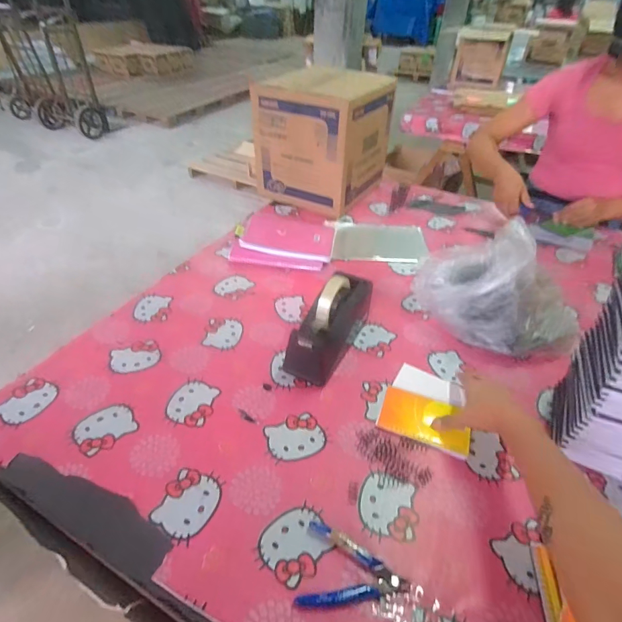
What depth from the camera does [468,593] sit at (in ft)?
1.42

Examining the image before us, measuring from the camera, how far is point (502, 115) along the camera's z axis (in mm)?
1182

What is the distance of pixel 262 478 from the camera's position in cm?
52.4

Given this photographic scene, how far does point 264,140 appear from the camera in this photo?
110.2 cm

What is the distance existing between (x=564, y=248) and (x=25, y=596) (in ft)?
6.06

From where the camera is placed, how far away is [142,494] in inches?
19.58

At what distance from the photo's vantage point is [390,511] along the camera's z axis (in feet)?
1.63

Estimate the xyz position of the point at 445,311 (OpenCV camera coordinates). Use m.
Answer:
(0.259, 0.000, 0.754)

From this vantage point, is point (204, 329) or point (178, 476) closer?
point (178, 476)

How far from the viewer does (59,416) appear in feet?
1.93

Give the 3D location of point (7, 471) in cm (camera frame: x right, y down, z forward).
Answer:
(-40.8, 21.5, 51.8)

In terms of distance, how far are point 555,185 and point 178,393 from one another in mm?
1243

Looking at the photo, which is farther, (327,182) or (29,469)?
(327,182)

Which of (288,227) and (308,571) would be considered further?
(288,227)

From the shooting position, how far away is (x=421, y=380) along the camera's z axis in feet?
2.18

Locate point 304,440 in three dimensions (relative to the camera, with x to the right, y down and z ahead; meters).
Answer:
(-0.009, 0.189, 0.568)

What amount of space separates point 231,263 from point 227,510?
0.56 meters

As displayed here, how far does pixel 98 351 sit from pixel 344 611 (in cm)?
55.3

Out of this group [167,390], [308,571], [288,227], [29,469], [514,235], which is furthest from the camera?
[288,227]

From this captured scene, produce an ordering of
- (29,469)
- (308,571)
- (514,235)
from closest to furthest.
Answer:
(308,571), (29,469), (514,235)

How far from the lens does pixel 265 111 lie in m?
1.04

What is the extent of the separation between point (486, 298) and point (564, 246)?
515 mm

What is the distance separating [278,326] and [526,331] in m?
0.44
